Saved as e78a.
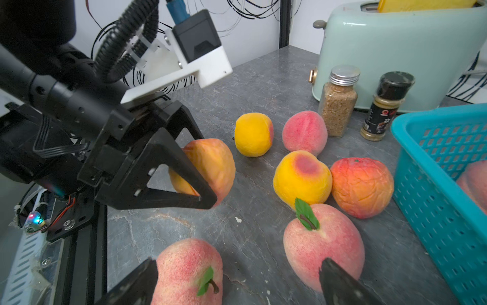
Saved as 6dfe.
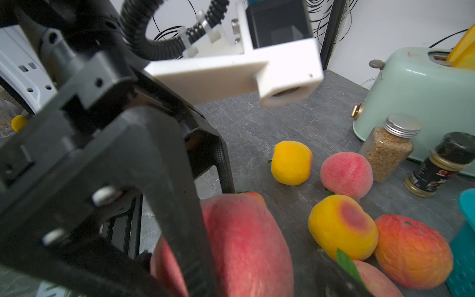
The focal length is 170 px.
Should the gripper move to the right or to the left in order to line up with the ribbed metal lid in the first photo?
right
